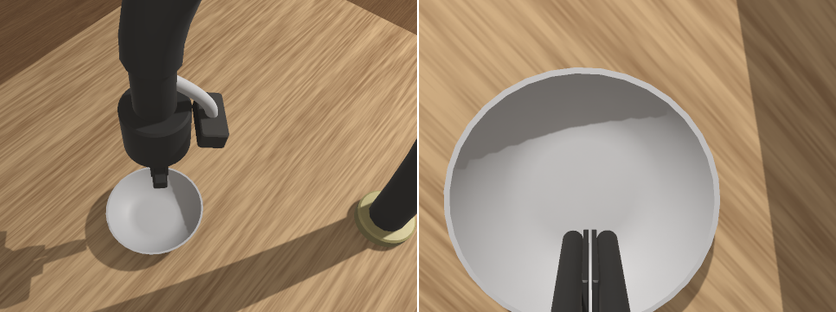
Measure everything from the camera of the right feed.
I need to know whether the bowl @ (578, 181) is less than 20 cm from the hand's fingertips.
Yes
